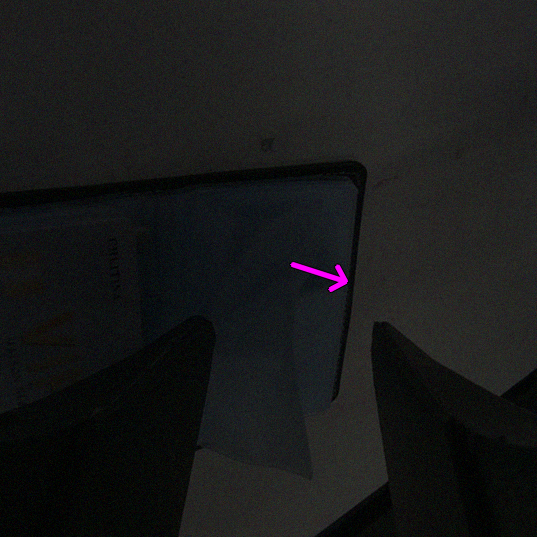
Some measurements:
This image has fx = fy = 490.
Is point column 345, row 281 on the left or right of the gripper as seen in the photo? right
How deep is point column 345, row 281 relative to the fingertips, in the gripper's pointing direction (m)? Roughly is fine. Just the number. 0.03
